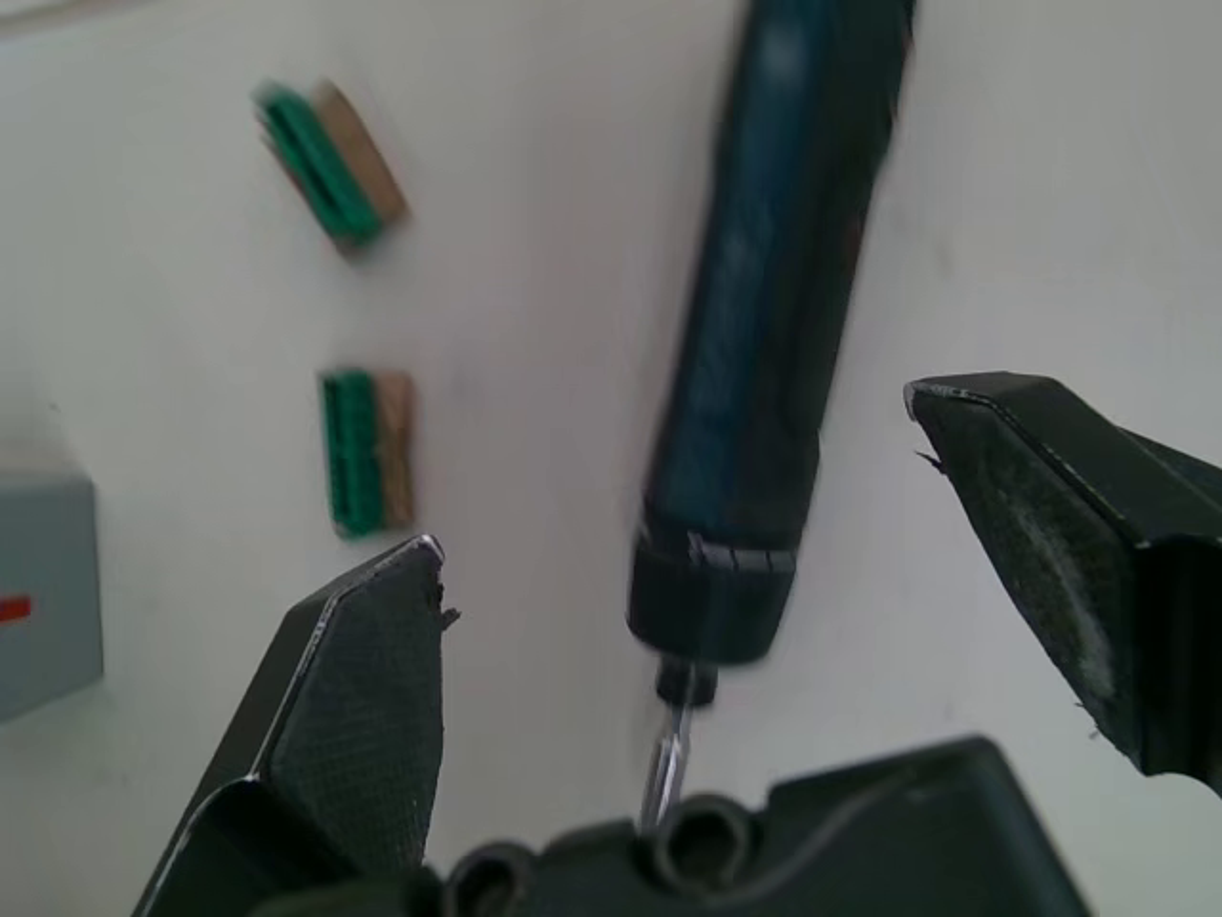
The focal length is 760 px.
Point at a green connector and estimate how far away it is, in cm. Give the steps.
Position in the image: (350, 396)
Edges: (347, 371), (358, 534)
Span in the image = √((358 − 347)² + (534 − 371)²) = 163 px
Real span ≈ 4.2 cm
Distance from the camera = focal length × real span / span in the image = 760 × 4.2 / 163 = 19.6 cm
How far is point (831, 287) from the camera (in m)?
0.15
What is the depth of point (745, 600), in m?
0.16
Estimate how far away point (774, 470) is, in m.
0.15
